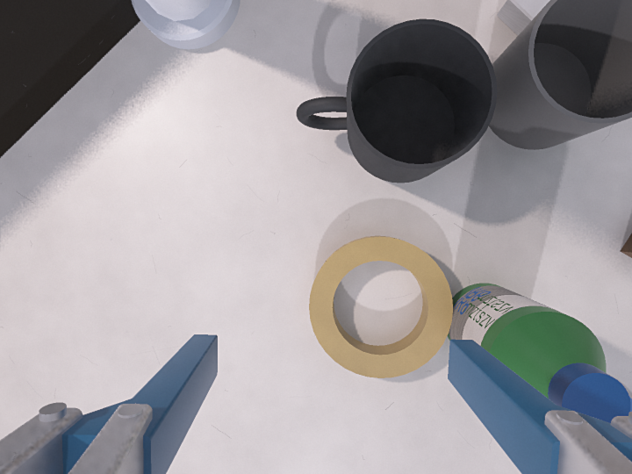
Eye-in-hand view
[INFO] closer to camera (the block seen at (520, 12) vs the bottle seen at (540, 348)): The bottle.
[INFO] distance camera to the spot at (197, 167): 350 mm.
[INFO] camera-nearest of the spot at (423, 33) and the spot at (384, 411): The spot at (423, 33).
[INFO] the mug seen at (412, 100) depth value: 329 mm.
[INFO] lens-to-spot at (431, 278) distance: 313 mm.
